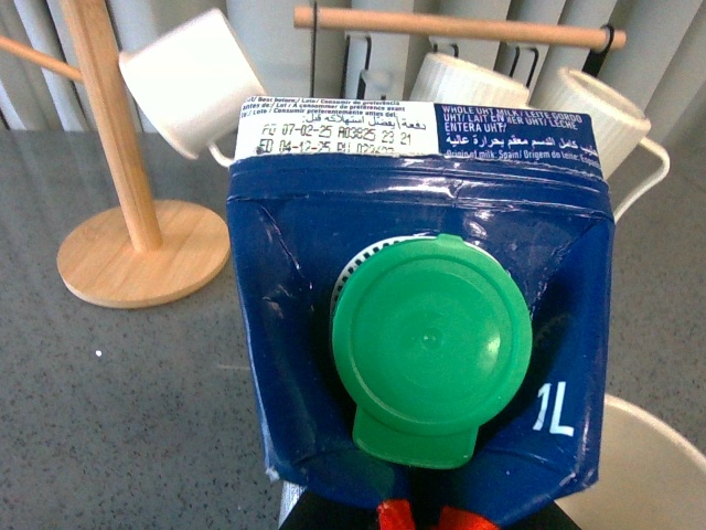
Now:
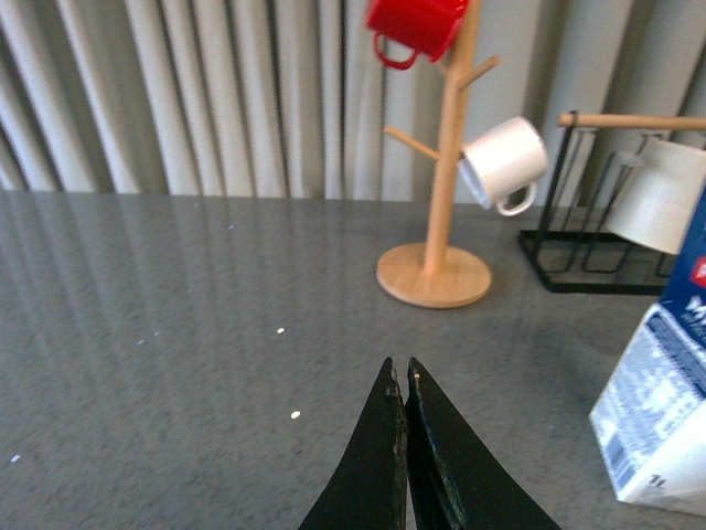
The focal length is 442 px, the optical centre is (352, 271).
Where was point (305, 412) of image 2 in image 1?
out of view
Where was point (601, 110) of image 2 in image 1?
[412, 13]
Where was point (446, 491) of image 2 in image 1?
on the gripper
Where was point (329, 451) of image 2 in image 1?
out of view
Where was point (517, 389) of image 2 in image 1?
[190, 446]
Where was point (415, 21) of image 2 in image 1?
out of view
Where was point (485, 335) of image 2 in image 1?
[186, 348]
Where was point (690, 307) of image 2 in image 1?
hidden
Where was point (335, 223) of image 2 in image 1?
[54, 170]
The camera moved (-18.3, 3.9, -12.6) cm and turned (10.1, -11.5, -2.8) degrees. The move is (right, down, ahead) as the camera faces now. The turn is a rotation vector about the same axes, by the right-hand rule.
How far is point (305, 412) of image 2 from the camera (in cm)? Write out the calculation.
Match in image 1: out of view, so can't triangulate
Estimated depth ~ 33.4 cm
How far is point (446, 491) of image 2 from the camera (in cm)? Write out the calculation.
Match in image 1: it moves with the camera, so can't triangulate
Estimated depth ~ 6.5 cm
